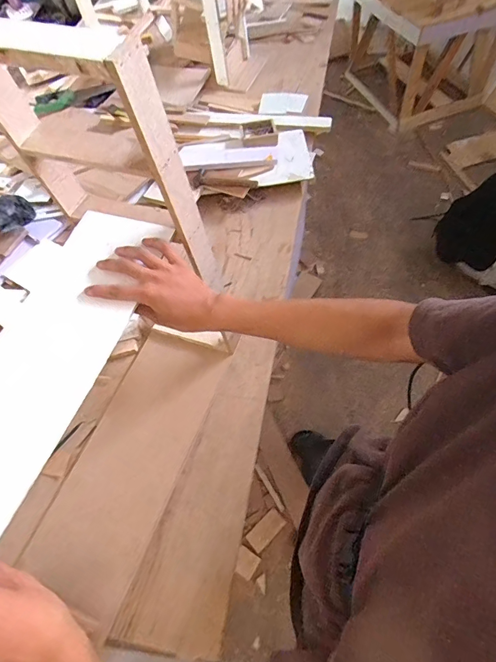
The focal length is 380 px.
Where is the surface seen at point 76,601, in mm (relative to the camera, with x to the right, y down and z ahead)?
(-289, 458, 686)

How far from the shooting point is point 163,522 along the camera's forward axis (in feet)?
2.376

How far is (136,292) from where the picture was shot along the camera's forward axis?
48.4 cm

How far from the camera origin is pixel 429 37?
194.4 cm

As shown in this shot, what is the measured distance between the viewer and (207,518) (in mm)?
718

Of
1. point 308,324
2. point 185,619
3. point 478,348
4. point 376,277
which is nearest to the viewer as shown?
point 478,348

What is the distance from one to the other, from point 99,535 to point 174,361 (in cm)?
35.5

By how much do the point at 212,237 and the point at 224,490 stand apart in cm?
64.2

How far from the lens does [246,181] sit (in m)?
1.032

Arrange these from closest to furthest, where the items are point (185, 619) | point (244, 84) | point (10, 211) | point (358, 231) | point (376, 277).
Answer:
point (185, 619) < point (10, 211) < point (244, 84) < point (376, 277) < point (358, 231)

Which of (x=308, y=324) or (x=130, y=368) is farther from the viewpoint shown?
(x=130, y=368)

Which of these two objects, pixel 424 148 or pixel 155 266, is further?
pixel 424 148

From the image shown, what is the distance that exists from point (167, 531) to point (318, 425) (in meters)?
0.931

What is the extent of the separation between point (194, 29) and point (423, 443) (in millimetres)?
1553

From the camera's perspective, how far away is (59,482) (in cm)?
78.2

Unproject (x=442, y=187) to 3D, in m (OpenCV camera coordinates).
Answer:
(1.136, -0.834, 2.094)

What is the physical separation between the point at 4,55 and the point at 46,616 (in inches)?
20.29

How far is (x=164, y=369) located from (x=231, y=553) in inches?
15.21

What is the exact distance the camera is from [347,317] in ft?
1.444

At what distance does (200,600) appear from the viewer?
656mm

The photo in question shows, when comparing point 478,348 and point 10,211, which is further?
point 10,211

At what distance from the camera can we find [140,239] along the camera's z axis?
53.8 cm

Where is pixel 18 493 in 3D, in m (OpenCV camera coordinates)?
(-0.237, 0.169, 0.422)
